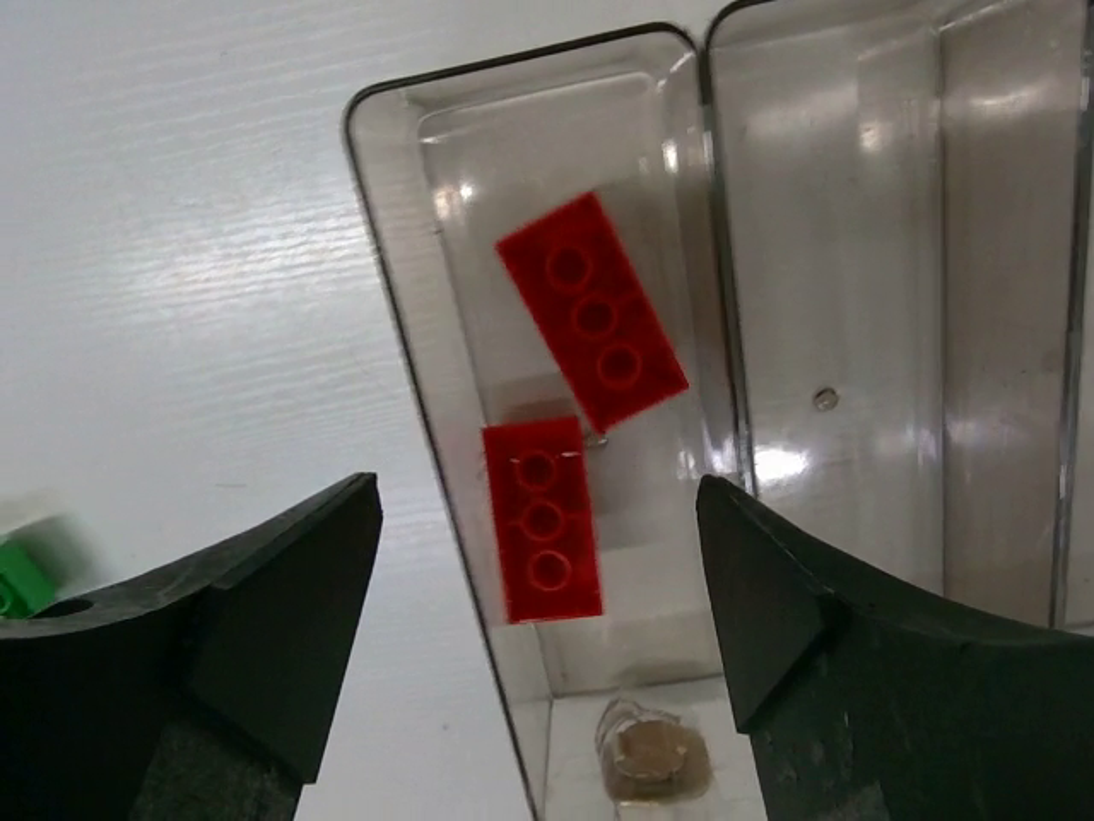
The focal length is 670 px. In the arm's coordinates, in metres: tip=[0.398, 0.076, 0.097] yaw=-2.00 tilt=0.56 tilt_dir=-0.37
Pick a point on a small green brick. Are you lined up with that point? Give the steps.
Small green brick: at (28, 590)
Spot straight below the gripper: (549, 423)
Error right in the picture ≈ -0.188 m
Error up in the picture ≈ -0.070 m
Picture right, in the arm's axes = (cos(yaw), sin(yaw)) = (cos(-2.00), sin(-2.00)) = (-0.416, -0.909)
Picture up, in the arm's axes = (-sin(yaw), cos(yaw)) = (0.909, -0.416)
Move = error right × picture right + error up × picture up = -0.188 × (-0.416, -0.909) + (-0.070) × (0.909, -0.416) = (0.015, 0.200) m
New position = tip + move = (0.398, 0.076) + (0.015, 0.200) = (0.413, 0.276) m
Distance to move = √(0.015² + 0.200²) = 0.201 m
Lined up (within 0.02 m)? 0.201 ≥ 0.02, so no
